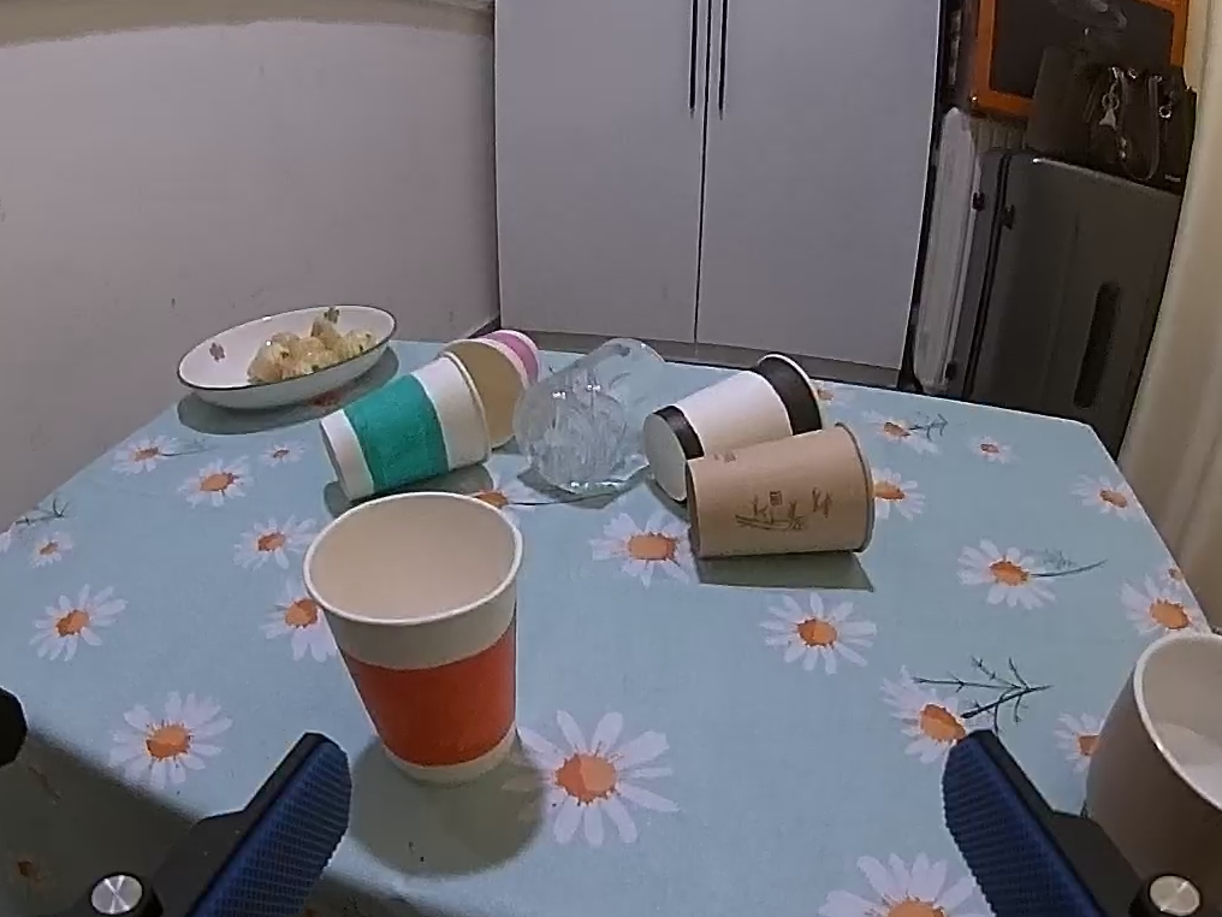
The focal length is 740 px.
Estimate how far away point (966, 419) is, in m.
0.553
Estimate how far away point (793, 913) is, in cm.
22.0
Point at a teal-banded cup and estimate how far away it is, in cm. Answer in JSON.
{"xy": [420, 427], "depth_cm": 41.4}
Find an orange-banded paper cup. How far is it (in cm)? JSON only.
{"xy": [413, 579], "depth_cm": 26.3}
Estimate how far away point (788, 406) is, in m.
0.419
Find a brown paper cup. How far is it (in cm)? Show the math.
Pixel: (801, 492)
Opposite edges: (688, 495), (871, 486)
Apparent span = sqrt((871 - 688)^2 + (495 - 486)^2) = 183 px
Physical span ≈ 9.1 cm
Depth = focal length * physical span / apparent span = 740 * 9.1 / 183 = 36.8 cm
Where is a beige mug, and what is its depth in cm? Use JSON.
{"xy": [1215, 758], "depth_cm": 23.6}
